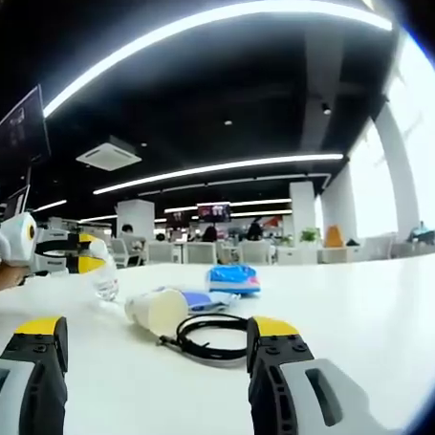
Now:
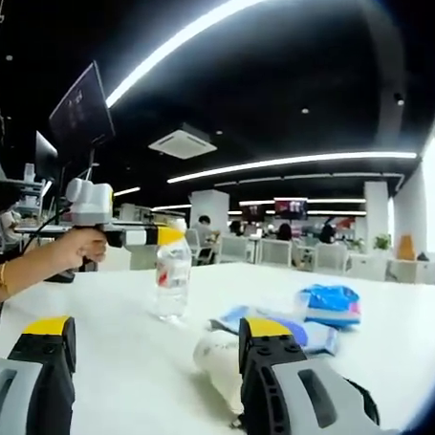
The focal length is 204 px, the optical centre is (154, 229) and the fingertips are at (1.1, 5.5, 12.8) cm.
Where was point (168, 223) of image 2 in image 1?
[96, 234]
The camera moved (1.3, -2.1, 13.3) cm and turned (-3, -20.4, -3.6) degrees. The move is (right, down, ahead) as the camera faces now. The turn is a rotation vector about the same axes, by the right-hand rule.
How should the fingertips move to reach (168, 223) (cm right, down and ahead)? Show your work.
Match in image 1: (96, 234)
Lens distortion: small
With the camera's turn undone = (96, 234) rotated by (3, 20.4, 3.6) degrees = (170, 222)
Disparity in x = 170 − 168 = 2 px, too small to triangulate
Estimated depth ≈ 35.5 cm
Right of the camera = (x − centre x) × depth ÷ focal length = (168 − 154) × 35.5 ÷ 204 = 2.4 cm
Down from the camera = (y − centre y) × depth ÷ focal length = (223 − 229) × 35.5 ÷ 204 = -1.0 cm
Offset = (right, down, depth) − fingertips = (2.4, -1.0, 35.5) − (1.1, 5.5, 12.8) = (1.3, -6.5, 22.7) cm
Between the fingers? no
